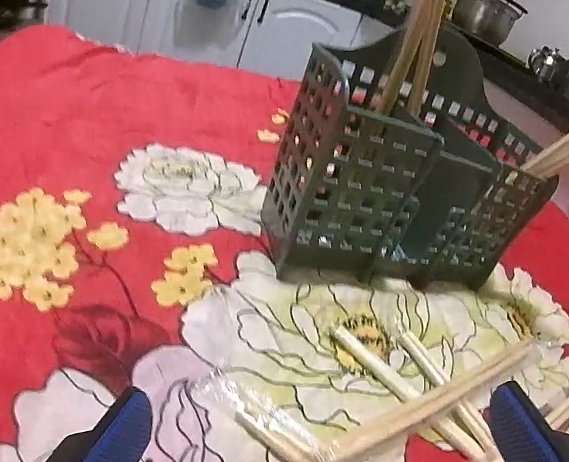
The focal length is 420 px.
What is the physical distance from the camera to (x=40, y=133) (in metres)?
0.290

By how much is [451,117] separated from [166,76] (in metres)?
0.336

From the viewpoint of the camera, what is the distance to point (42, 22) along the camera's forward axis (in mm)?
1296

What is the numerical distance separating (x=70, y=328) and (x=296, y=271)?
134 millimetres

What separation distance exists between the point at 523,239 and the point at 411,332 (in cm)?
24.5

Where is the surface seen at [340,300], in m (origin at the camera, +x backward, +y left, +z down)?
(-0.234, -0.032, 0.039)

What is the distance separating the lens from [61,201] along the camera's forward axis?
236 mm

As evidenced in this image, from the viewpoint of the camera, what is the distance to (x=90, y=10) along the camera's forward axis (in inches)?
53.32

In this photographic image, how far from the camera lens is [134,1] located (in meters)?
1.372

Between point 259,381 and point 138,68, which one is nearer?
point 259,381

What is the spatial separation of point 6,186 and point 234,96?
0.935 ft

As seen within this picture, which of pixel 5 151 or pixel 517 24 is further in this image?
pixel 517 24

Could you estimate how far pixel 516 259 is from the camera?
1.180 feet

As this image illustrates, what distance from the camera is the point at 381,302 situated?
0.801 feet

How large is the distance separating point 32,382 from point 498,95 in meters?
0.891

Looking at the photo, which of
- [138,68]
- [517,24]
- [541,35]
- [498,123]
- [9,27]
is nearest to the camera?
[498,123]

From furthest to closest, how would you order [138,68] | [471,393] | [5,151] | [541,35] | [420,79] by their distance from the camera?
[541,35]
[138,68]
[5,151]
[420,79]
[471,393]

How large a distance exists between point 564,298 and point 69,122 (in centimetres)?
46.7

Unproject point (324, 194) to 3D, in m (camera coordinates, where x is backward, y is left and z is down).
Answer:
(-0.233, -0.022, -0.021)

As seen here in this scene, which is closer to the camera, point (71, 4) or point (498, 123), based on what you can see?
point (498, 123)

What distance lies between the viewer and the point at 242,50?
1.570 m

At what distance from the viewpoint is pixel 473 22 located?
1.223 m

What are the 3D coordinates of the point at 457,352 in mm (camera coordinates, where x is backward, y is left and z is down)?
(-231, -103, 71)
